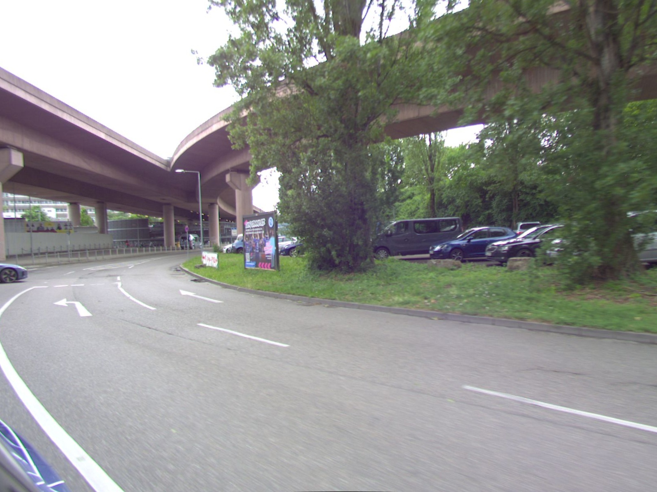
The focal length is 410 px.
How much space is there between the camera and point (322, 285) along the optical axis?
12551mm

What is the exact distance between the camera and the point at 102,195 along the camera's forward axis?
3119 inches

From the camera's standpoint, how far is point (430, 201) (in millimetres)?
44578

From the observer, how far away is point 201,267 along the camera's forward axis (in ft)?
85.6

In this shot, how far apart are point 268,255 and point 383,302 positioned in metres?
10.5

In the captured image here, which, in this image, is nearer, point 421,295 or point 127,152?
point 421,295

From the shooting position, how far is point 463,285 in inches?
425

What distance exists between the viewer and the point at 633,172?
750cm

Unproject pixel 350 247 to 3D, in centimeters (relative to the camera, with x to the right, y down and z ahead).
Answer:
(87, 4, 1569)

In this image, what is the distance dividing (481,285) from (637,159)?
4.46 m

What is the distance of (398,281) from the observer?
12044mm

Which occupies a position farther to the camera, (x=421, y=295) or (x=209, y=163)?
(x=209, y=163)

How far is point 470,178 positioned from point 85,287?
107 ft

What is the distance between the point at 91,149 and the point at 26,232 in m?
13.0

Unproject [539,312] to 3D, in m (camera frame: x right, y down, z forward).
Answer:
(3.96, 1.20, 7.50)

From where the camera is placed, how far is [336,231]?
14.8 metres

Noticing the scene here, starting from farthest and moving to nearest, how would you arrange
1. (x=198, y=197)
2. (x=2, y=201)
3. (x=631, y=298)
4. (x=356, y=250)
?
(x=198, y=197) > (x=2, y=201) > (x=356, y=250) > (x=631, y=298)

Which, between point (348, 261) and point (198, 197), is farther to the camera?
point (198, 197)

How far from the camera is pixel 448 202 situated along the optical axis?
40.7 meters

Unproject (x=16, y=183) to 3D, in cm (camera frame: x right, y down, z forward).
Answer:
(-4311, -837, 5884)

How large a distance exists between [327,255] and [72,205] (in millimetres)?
80603

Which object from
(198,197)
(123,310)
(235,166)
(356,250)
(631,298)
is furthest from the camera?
(198,197)

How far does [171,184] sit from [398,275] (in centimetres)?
7103
